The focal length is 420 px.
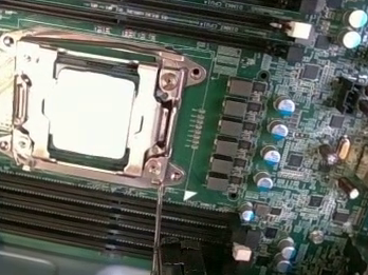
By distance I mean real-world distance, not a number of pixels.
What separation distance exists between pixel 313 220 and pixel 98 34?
5.98 inches

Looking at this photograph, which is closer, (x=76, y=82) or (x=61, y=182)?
(x=76, y=82)

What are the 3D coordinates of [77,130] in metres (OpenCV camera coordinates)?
(-0.054, -0.004, 0.209)

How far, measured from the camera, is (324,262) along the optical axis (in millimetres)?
245

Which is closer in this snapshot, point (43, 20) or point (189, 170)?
point (43, 20)

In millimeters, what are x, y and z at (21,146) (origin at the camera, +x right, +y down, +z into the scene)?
(-86, 5, 215)

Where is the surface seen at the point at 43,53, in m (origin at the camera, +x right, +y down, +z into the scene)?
(-0.069, -0.041, 0.197)

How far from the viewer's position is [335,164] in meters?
0.223

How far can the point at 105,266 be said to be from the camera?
0.797 feet

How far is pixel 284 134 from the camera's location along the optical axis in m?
0.209

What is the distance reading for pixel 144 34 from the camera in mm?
198

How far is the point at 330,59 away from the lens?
20.5cm

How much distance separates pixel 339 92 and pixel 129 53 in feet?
0.342

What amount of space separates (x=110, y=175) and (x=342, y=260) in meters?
0.140

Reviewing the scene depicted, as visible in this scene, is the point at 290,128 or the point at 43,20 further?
the point at 290,128

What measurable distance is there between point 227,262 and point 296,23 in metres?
0.126

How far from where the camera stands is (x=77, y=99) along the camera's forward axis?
20.4cm

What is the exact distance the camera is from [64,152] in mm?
217

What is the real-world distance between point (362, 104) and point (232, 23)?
0.075 metres

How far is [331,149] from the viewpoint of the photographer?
0.216 meters

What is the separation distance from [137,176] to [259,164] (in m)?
0.065
